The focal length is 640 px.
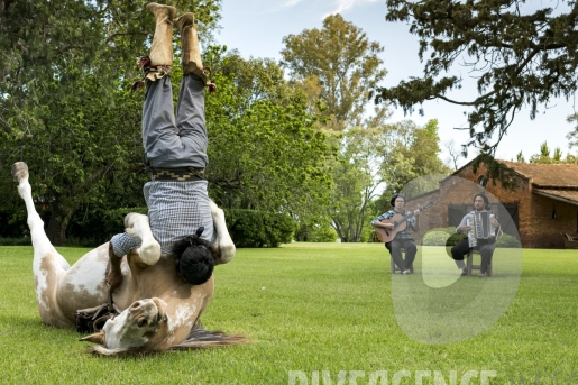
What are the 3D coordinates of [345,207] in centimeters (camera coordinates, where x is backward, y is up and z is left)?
(-3282, -75, -289)

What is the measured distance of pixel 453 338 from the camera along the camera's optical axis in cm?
434

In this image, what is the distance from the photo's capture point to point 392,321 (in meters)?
6.79

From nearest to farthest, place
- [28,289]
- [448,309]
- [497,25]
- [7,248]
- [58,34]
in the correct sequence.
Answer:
1. [448,309]
2. [28,289]
3. [497,25]
4. [58,34]
5. [7,248]

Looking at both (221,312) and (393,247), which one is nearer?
(393,247)

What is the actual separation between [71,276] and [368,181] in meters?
29.4

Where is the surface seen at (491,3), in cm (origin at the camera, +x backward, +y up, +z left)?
(-1355, 402, -430)

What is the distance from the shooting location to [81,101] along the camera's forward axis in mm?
25976

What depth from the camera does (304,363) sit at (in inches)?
177

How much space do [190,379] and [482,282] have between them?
1882 millimetres

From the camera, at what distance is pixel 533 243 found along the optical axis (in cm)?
3399

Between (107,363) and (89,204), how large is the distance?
2468 centimetres

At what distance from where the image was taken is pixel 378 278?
1285 cm

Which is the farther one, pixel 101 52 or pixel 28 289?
pixel 101 52

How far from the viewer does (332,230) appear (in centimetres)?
4633

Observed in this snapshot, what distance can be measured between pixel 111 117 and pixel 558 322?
2180 cm

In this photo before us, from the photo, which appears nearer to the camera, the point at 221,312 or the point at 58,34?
the point at 221,312

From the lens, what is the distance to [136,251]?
4.77 meters

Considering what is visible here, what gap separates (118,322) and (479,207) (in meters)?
2.53

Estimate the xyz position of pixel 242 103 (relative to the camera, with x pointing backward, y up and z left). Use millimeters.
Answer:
(-28294, 3944, 2047)

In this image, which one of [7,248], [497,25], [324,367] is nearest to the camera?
[324,367]

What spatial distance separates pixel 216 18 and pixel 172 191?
28.6 meters

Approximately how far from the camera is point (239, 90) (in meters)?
39.8
